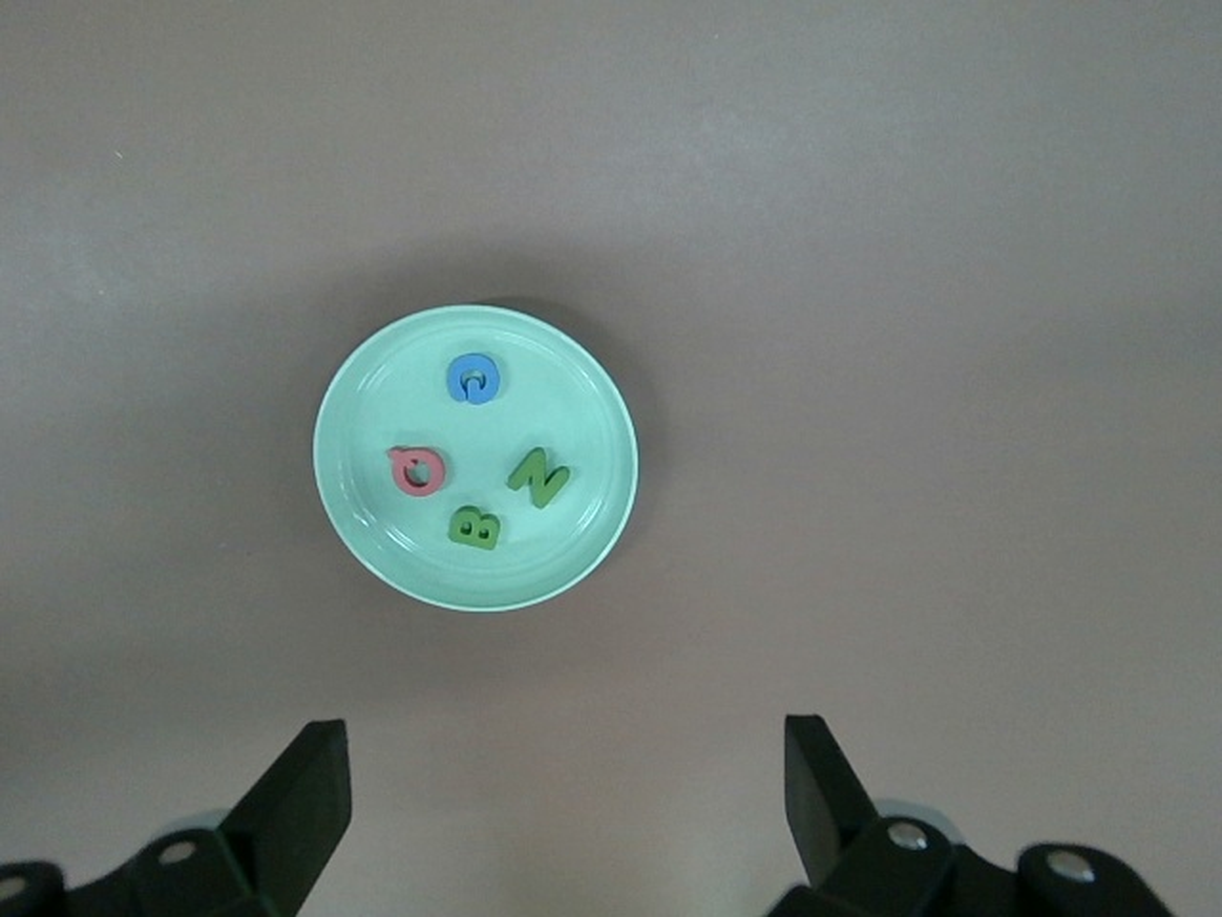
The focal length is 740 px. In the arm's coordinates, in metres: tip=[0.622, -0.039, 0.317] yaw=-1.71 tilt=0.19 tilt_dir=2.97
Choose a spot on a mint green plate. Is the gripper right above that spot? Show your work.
Mint green plate: at (558, 402)
Going straight down, the gripper lands at: (595, 408)
Gap right in the picture ≈ -0.023 m
Gap up in the picture ≈ 0.004 m
Picture right, in the arm's axes = (cos(yaw), sin(yaw)) = (cos(-1.71), sin(-1.71)) = (-0.139, -0.990)
Picture up, in the arm's axes = (-sin(yaw), cos(yaw)) = (0.990, -0.139)
Move = gap right * picture right + gap up * picture up = -0.023 * (-0.139, -0.990) + 0.004 * (0.990, -0.139) = (0.007, 0.022) m
Target = tip + move = (0.622, -0.039) + (0.007, 0.022) = (0.629, -0.017) m
Length of the move = sqrt(0.007^2 + 0.022^2) = 0.023 m
Lined up (within 0.02 m)? 0.023 >= 0.02, so no
